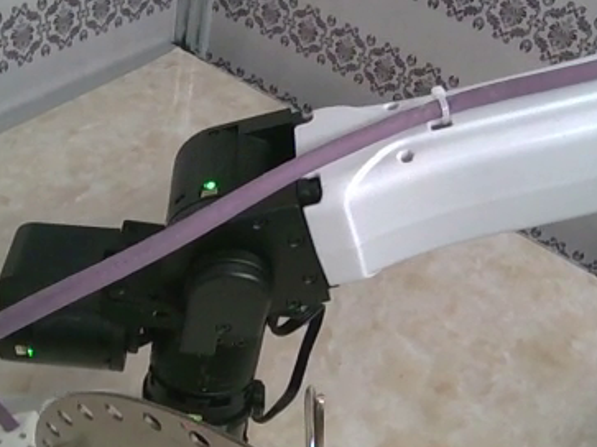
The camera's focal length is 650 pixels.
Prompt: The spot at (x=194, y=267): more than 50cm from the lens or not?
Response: No.

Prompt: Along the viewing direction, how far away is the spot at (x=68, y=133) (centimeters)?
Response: 72.9cm.

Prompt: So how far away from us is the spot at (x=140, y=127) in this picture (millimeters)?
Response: 767mm.

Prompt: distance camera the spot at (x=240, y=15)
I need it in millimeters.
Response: 925mm.

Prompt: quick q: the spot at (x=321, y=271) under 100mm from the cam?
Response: No.

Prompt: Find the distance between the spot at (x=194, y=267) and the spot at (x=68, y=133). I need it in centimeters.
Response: 53.5cm.

